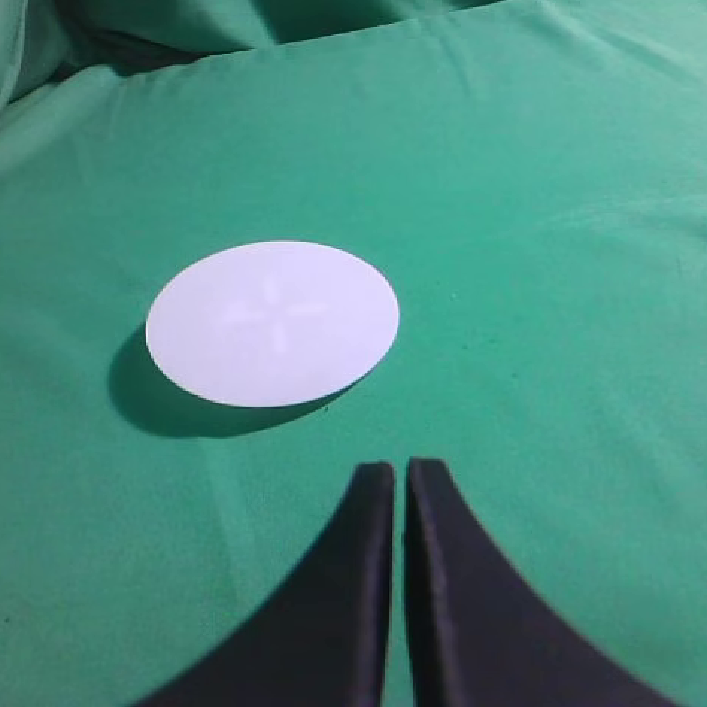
Question: Please say distance from gripper finger tip until the flat white round plate located at x=273, y=324.
A. 1.3 inches
B. 2.4 inches
C. 9.2 inches
D. 4.7 inches
Answer: C.

